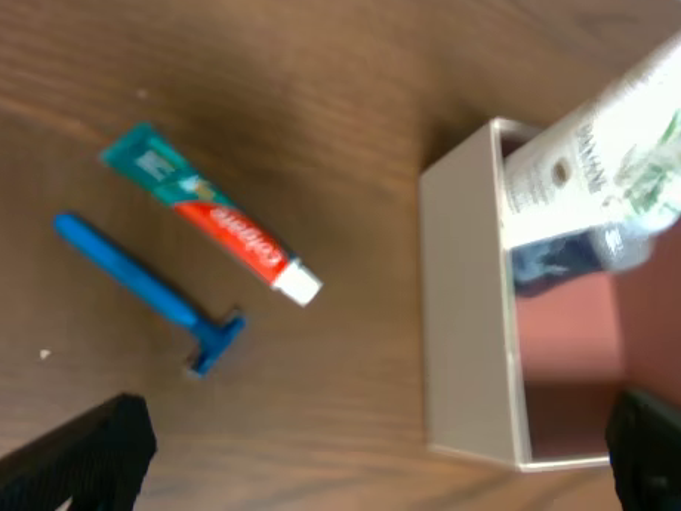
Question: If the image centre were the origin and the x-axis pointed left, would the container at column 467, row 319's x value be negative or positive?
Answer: negative

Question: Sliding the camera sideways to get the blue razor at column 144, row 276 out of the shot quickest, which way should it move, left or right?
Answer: right

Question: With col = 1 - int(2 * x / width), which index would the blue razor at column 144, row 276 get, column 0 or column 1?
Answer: column 1

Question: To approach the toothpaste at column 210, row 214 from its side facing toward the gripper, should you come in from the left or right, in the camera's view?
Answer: right

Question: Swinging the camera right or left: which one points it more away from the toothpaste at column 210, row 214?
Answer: right

